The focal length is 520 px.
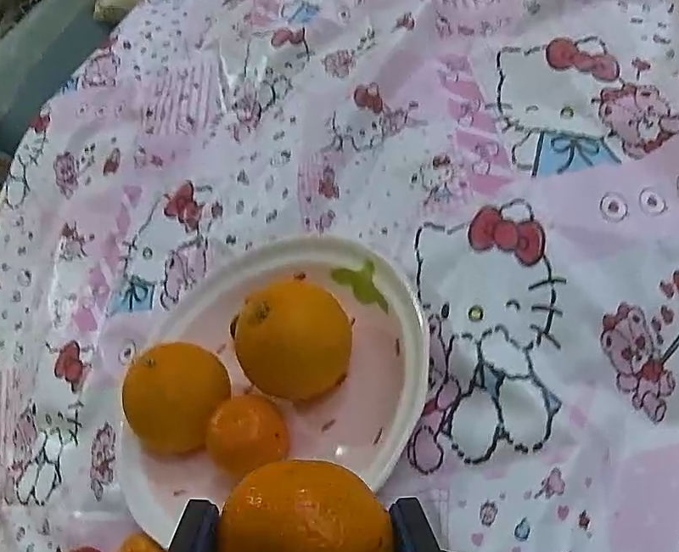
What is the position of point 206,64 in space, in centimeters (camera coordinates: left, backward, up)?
(14.1, -54.2, 24.3)

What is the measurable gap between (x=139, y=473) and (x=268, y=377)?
10.3 cm

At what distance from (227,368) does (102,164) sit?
1.054ft

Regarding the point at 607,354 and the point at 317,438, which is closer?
the point at 607,354

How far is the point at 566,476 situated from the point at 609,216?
13.0cm

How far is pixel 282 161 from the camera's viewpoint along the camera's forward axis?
0.375m

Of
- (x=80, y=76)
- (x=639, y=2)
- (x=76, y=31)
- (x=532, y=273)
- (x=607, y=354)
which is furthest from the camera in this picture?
(x=76, y=31)

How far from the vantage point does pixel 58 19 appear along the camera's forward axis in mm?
648

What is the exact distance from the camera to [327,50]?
45.4 centimetres

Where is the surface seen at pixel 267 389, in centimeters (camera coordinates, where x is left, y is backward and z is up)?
(3.7, -26.3, -5.8)

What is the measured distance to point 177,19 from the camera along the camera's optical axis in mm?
613

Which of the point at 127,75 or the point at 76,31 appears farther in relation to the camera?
the point at 76,31

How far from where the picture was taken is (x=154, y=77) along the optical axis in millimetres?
558

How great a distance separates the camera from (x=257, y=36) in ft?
1.635

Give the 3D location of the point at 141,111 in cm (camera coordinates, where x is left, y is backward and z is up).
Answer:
(21.1, -53.1, 18.9)

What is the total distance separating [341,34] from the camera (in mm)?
455

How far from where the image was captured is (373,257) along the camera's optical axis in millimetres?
290

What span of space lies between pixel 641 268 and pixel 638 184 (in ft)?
0.166

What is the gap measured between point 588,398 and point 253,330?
0.534 feet

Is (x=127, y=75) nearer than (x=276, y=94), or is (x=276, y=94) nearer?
(x=276, y=94)

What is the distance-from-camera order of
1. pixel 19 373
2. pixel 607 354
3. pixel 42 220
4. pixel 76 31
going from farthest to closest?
pixel 76 31 > pixel 42 220 > pixel 19 373 > pixel 607 354

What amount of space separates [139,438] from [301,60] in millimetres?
355

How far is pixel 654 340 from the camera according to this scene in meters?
0.203
